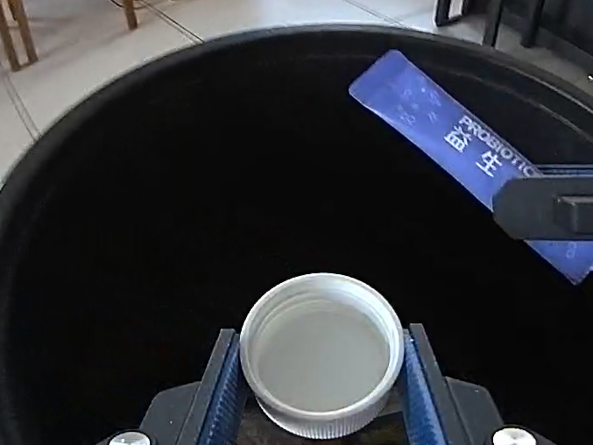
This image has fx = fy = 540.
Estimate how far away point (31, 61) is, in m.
1.665
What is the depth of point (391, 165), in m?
0.281
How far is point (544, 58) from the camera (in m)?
1.881
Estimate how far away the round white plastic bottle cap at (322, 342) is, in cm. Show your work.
Physical size ≈ 3.8 cm
Edge pixels: (322, 273), (322, 439)
Size in the image = 439 - 273 = 166 px
Depth = focal length · physical size / size in the image = 540 · 3.8 / 166 = 12.4 cm
